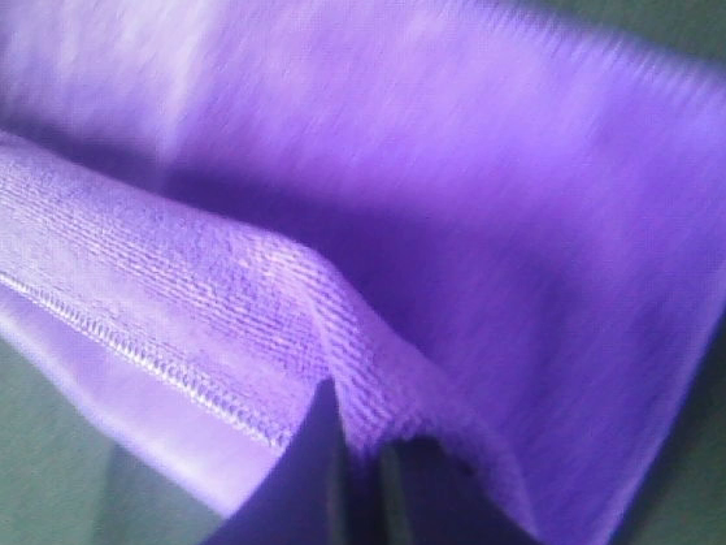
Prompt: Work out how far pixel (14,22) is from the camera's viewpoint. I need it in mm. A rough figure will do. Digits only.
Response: 234

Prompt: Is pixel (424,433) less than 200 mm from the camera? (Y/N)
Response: Y.

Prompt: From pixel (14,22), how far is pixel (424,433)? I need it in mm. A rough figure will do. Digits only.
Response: 224

